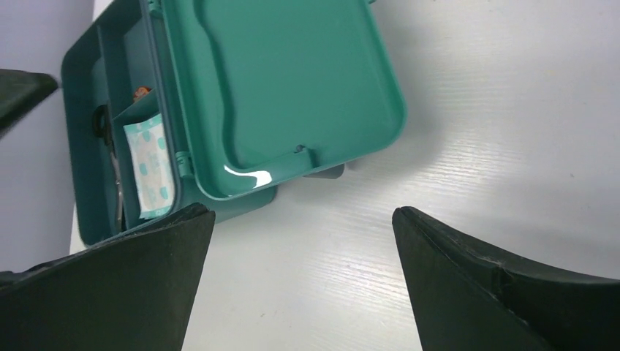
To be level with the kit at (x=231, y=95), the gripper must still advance 136mm.
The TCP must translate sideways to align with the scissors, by 224mm to the left.
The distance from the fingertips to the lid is 119mm.
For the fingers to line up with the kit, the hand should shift 61mm to the left.
